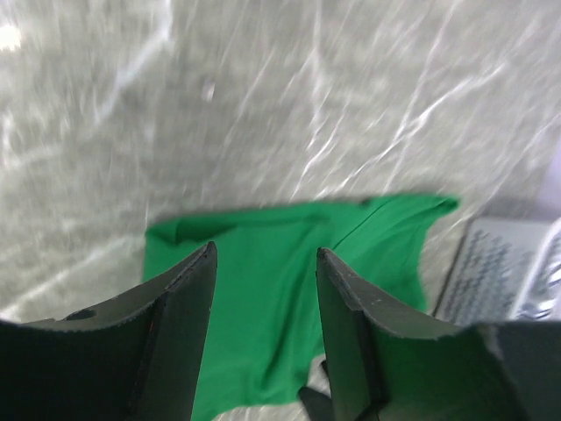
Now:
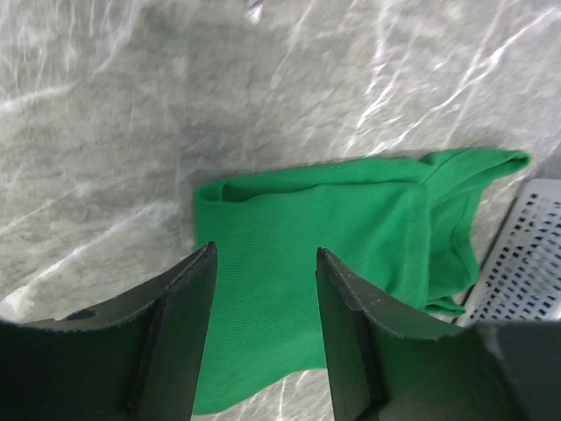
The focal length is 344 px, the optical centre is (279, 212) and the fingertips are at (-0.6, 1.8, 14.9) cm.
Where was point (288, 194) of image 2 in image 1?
[241, 229]
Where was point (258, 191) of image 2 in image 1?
[211, 227]
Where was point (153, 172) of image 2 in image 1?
[126, 211]
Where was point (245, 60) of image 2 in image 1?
[202, 126]
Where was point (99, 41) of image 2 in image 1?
[87, 115]
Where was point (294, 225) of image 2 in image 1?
[246, 256]
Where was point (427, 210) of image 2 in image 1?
[368, 246]
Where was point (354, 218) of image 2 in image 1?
[302, 252]
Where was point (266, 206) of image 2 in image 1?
[220, 239]
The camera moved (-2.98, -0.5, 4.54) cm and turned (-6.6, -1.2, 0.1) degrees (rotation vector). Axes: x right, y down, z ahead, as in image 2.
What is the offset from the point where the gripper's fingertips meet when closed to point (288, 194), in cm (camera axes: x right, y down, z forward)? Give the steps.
Match in image 1: (241, 229)
Lens distortion: small
Corrected for the turn = (241, 229) rotated by (6.6, 1.2, -0.1) degrees = (248, 189)
Shift in x = 248 - 288 = -40 px
Pixels from centre = 248 - 279 = -31 px
Depth = (focal length * move right - pixels from centre * move ahead) / shift = (344 * (-2.98) - (-31) * 4.54) / (-40) = (-1025.12 - (-140.74)) / (-40) = -884.38 / (-40) = 22.1 cm
Right of the camera = (x - centre x) * depth / focal length = (288 - 279) * 22.1 / 344 = 0.6 cm
Down from the camera = (y - centre y) * depth / focal length = (194 - 212) * 22.1 / 344 = -1.2 cm
Offset = (right, down, depth) - fingertips = (0.6, -1.2, 22.1) - (-0.6, 1.8, 14.9) = (1.2, -3.0, 7.2) cm
Between the fingers? no
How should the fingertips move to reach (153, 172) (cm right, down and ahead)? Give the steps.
Match in image 1: (126, 211)
Lens distortion: small, but the point shifts too little to triangulate reliably
Depth ≈ 17.9 cm
Right of the camera = (x - centre x) * depth / focal length = (153 - 279) * 17.9 / 344 = -6.6 cm
Down from the camera = (y - centre y) * depth / focal length = (172 - 212) * 17.9 / 344 = -2.1 cm
Offset = (right, down, depth) - fingertips = (-6.6, -2.1, 17.9) - (-0.6, 1.8, 14.9) = (-6.0, -3.9, 3.0) cm
Between the fingers? no
